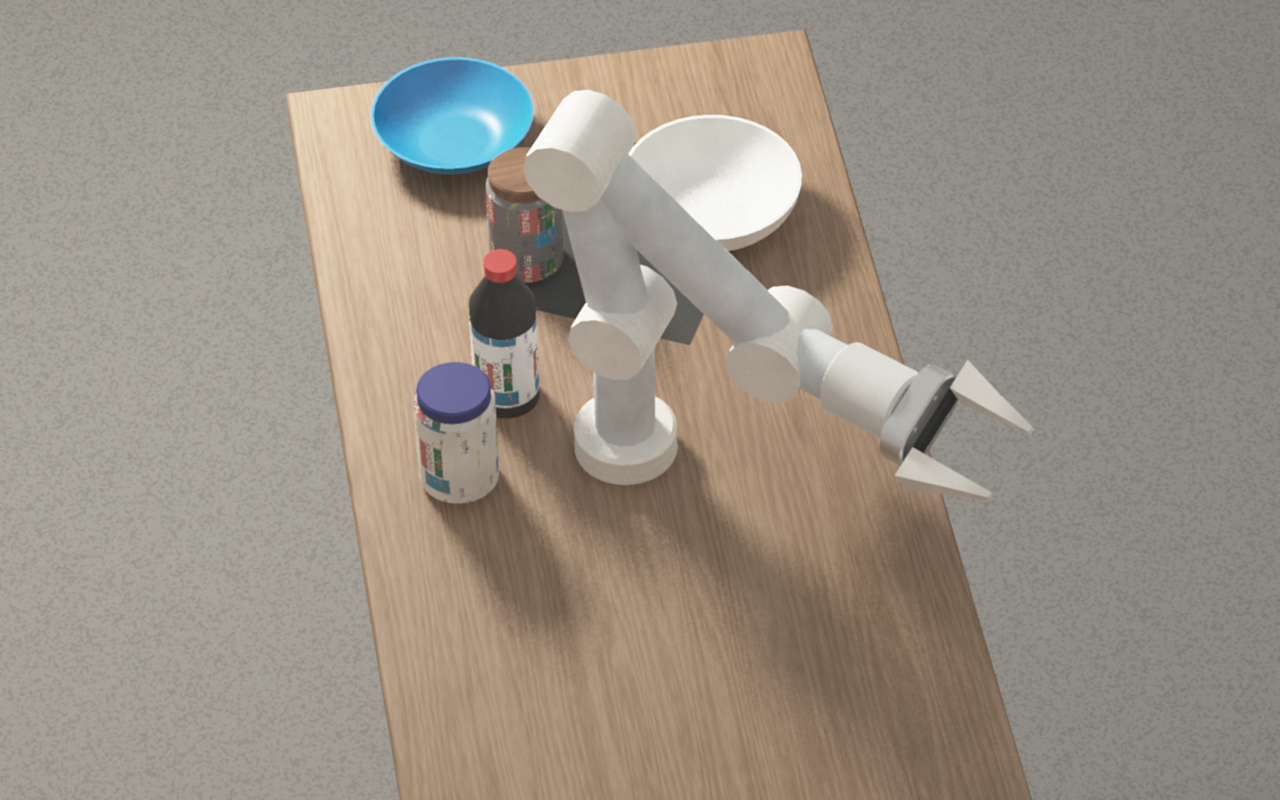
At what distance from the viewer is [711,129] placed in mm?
4137

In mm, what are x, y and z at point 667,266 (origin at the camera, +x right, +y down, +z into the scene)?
(24, -119, 3698)

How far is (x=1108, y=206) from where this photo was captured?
5371 mm

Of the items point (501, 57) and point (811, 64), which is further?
point (501, 57)

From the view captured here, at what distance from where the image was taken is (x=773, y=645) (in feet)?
12.230

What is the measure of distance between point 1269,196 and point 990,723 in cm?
187.2

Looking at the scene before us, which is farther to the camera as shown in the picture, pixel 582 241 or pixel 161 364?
pixel 161 364

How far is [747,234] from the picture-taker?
4015mm

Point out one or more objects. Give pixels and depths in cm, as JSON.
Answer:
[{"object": "bowl", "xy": [451, 114], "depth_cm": 420.9}]

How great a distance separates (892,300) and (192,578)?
96.7cm

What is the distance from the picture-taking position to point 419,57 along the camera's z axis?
5589 mm

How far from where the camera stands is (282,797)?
15.519 ft

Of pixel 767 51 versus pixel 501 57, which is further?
pixel 501 57

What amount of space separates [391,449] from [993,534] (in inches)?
50.25

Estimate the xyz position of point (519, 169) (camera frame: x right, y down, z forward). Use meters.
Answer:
(-0.115, -0.221, 3.979)

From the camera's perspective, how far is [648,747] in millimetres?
3650

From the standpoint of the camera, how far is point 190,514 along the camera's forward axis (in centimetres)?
502.9

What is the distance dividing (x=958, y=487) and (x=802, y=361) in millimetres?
193
